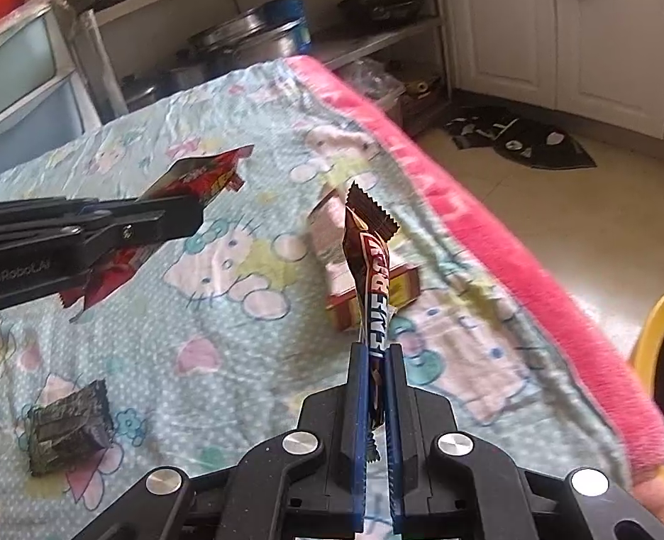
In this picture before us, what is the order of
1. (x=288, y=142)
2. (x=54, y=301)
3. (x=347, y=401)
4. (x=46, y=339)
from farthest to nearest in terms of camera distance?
1. (x=288, y=142)
2. (x=54, y=301)
3. (x=46, y=339)
4. (x=347, y=401)

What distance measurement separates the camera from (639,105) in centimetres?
105.7

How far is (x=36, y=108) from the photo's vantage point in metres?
0.709

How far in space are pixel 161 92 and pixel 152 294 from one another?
96.7 centimetres

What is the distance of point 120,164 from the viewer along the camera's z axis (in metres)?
0.540

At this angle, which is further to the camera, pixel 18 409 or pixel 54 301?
pixel 54 301

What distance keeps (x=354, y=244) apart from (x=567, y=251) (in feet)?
3.376

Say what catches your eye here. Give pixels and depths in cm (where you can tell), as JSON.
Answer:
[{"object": "dark crumpled packet", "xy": [67, 426], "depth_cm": 22.3}, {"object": "small pink carton", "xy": [340, 267]}, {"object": "red wrapper", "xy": [205, 174], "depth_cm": 18.7}]

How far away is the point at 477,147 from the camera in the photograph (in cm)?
140.5

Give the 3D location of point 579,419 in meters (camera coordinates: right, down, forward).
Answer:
(0.118, 0.075, 0.178)

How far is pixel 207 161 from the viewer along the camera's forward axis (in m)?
0.189

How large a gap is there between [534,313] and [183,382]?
21.7 centimetres

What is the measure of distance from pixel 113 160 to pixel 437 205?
47.1 centimetres

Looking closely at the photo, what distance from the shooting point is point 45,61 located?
2.302 feet

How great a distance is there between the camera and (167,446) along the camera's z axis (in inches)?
8.80

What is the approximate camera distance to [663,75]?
928 mm

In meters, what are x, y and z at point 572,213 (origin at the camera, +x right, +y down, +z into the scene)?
(0.669, -0.153, 1.075)
